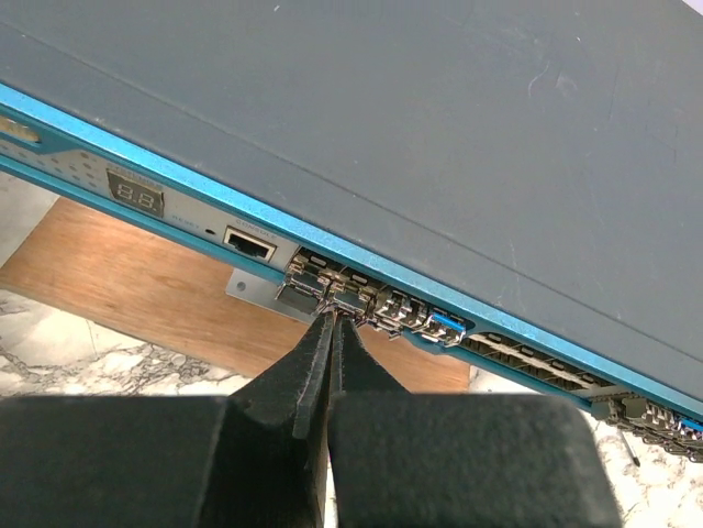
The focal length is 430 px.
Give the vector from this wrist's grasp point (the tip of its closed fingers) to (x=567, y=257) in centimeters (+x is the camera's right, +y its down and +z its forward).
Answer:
(8.2, -2.3, 0.3)

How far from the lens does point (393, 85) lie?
0.493 ft

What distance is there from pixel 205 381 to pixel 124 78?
0.315m

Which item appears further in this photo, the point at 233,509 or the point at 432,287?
the point at 432,287

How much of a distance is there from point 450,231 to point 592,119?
11.1cm

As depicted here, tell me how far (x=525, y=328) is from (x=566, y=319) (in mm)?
18

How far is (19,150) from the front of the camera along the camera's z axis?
4.83 inches

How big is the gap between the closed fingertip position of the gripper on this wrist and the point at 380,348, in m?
0.298

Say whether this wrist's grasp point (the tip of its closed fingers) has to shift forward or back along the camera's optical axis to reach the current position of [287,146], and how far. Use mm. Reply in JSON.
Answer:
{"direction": "back", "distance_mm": 26}

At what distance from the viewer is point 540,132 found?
173 millimetres

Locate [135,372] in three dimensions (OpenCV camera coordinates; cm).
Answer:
(-18.7, 8.7, 36.3)

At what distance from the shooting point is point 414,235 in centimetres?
12.9

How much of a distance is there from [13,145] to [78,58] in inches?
1.34

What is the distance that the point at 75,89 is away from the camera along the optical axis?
0.346 ft

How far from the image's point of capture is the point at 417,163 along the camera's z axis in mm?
141

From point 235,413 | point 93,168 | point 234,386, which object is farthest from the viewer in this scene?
point 234,386

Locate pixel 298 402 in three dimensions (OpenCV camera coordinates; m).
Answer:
(-0.010, 0.023, 0.076)

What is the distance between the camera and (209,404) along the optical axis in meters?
0.034

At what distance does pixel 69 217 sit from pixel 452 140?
37.5 cm

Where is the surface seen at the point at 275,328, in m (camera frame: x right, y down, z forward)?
(-0.076, 0.056, 0.409)

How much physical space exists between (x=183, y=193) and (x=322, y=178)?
3.8cm

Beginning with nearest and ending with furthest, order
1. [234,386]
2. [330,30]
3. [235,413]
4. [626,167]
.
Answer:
1. [235,413]
2. [330,30]
3. [626,167]
4. [234,386]

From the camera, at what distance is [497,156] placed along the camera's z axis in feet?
0.516

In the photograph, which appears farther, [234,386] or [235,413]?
[234,386]

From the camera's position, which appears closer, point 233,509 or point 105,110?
point 233,509

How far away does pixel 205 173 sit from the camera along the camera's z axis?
4.36 inches

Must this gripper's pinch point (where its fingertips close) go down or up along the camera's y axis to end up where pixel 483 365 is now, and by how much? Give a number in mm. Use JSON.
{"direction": "down", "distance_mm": 19}
